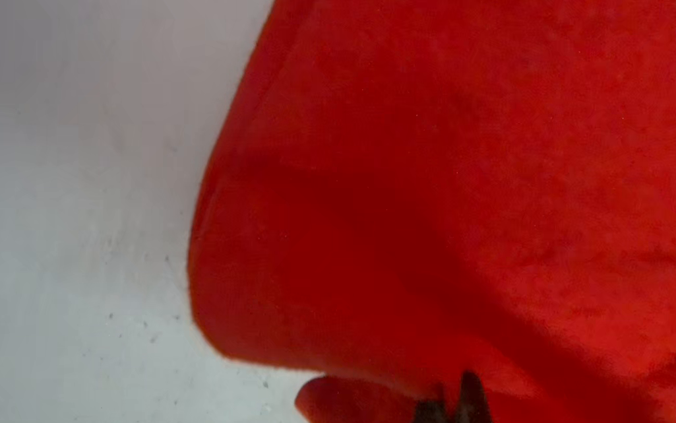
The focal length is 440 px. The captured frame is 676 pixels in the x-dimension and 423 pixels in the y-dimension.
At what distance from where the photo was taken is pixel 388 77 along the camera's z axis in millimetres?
108

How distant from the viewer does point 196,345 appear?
0.138 metres

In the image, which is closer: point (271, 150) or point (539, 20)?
point (539, 20)

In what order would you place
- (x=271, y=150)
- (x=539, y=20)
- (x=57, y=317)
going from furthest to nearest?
(x=57, y=317) → (x=271, y=150) → (x=539, y=20)

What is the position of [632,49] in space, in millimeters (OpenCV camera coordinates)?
(75, -38, 96)

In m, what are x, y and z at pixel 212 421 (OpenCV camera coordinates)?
(-0.032, 0.054, 0.143)

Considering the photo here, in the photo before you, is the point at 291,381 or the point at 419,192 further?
the point at 291,381

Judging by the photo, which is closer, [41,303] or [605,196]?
[605,196]

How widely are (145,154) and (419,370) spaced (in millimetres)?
85

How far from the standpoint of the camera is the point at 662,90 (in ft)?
0.320

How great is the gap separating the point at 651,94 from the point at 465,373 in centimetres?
8.0

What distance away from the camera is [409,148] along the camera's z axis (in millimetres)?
113

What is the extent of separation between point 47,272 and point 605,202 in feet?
0.481

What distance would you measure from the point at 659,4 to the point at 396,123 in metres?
0.073

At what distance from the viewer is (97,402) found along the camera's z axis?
14.4 cm

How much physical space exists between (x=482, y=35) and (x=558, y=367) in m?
0.089

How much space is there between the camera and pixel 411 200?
11.7cm

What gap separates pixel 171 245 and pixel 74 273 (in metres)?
0.025

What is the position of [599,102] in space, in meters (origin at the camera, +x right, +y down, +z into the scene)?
(0.067, -0.026, 0.101)

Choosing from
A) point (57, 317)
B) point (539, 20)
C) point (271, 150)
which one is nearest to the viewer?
point (539, 20)

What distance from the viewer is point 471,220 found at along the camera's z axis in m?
0.115

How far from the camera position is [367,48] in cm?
10.7

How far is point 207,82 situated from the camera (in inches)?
4.65
